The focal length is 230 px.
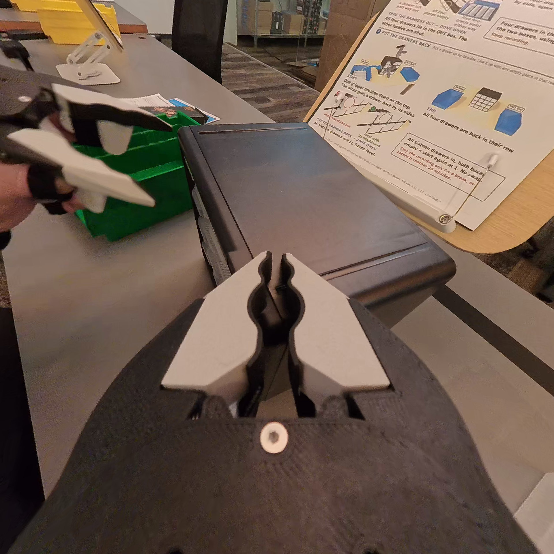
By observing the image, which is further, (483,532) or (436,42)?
(436,42)

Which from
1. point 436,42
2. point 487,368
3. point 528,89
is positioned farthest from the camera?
point 487,368

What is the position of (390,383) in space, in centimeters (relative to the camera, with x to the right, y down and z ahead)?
(3.2, 3.0, 6.4)

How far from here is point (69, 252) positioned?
1.303ft

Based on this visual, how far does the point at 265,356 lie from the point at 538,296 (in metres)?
2.00

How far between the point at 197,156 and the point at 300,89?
3.80m

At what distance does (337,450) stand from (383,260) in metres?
0.14

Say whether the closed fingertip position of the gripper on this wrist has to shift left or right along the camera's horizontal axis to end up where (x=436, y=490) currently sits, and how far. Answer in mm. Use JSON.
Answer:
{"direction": "right", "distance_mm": 29}

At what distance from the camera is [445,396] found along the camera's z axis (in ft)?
0.20

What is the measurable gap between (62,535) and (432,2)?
0.54 m

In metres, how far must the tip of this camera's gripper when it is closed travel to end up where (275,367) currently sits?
0.08

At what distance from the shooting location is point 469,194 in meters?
0.28

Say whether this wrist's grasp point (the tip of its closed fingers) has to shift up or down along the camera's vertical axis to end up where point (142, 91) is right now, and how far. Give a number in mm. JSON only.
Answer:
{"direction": "up", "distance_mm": 643}

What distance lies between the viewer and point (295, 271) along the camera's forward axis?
11.2 cm

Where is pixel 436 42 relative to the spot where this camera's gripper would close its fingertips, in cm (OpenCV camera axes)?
(20.6, -28.9, 14.9)

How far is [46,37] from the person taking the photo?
1031mm

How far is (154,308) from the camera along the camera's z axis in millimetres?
355

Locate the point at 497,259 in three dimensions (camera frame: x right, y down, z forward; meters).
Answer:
(1.461, -0.118, 1.539)

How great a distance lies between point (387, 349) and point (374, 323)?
1.2cm

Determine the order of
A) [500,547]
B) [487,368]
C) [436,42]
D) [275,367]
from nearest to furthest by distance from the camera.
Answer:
1. [500,547]
2. [275,367]
3. [436,42]
4. [487,368]

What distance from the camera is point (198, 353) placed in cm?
7.2

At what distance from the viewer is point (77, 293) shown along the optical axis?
1.167 feet

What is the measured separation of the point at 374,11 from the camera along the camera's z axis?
7.523 feet

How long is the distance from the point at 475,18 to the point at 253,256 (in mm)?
422

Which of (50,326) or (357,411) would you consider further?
(50,326)

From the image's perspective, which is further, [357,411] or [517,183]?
[517,183]

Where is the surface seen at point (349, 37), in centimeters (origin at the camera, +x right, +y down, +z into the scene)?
(78.6, -258.7, 250.7)
